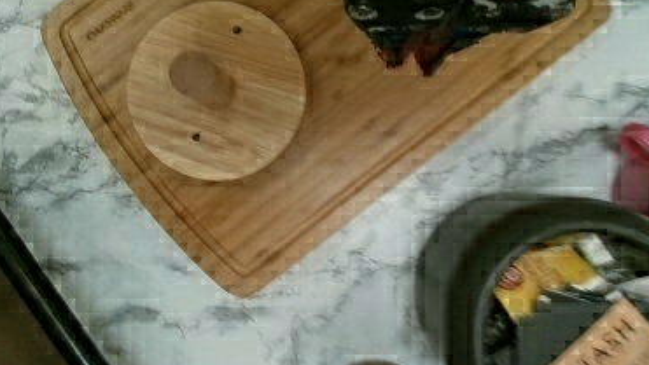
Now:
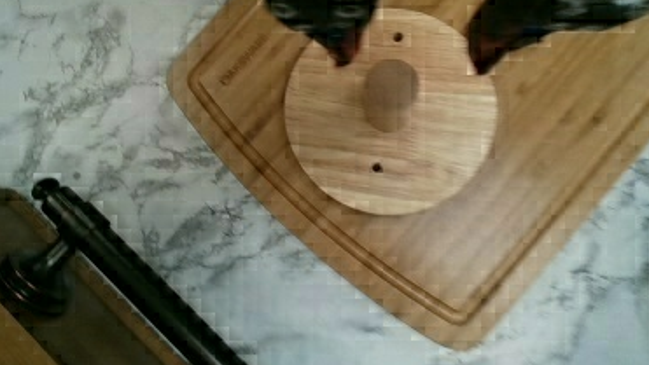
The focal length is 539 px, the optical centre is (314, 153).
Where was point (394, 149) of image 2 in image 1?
[213, 124]
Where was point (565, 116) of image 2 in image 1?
[368, 123]
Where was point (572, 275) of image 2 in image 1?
[349, 254]
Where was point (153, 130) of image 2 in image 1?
[27, 66]
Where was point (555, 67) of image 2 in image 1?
[369, 81]
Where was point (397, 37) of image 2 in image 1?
[237, 30]
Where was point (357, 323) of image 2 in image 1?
[167, 262]
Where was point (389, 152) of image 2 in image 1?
[208, 127]
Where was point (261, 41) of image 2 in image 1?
[128, 7]
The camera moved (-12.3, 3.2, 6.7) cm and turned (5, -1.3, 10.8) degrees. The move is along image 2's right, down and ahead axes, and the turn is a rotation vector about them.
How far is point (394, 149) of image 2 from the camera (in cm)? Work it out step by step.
Match in image 1: (213, 124)
Lens distortion: small
With the camera's turn undone = (213, 124) rotated by (-5, 1.3, -10.8) degrees = (226, 189)
Shift in x = 226 - 394 = -168 px
Pixels from centre = 226 - 314 = -88 px
Depth = (focal length * move right - pixels from centre * move ahead) / shift = (539 * (-12.3) - (-88) * 6.7) / (-168) = (-6629.7 - (-589.6)) / (-168) = -6040.1 / (-168) = 36.0 cm
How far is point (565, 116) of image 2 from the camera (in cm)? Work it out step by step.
Match in image 1: (368, 123)
Lens distortion: small
With the camera's turn undone = (368, 123) rotated by (-5, 1.3, -10.8) degrees = (378, 159)
Shift in x = 378 - 565 = -187 px
Pixels from centre = 378 - 314 = 64 px
Depth = (focal length * move right - pixels from centre * move ahead) / shift = (539 * (-12.3) - 64 * 6.7) / (-187) = (-6629.7 - 428.8) / (-187) = -7058.5 / (-187) = 37.7 cm
